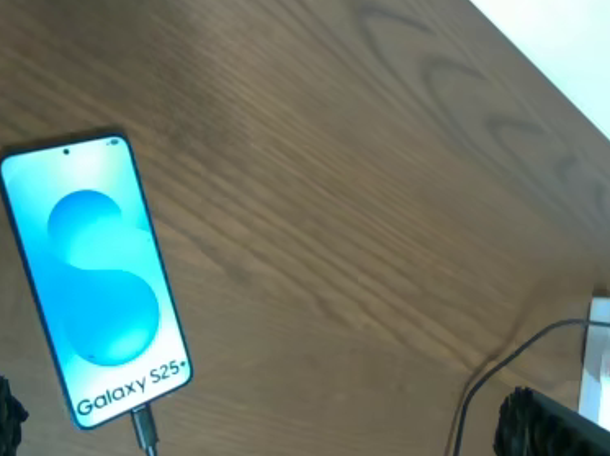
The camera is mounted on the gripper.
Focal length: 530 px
The breadth of the phone at pixel x=69, y=182 is about three inches.
In camera coordinates, the phone at pixel x=69, y=182 has a depth of twelve inches.
Measured along its longest side, the phone at pixel x=69, y=182 is about six inches.
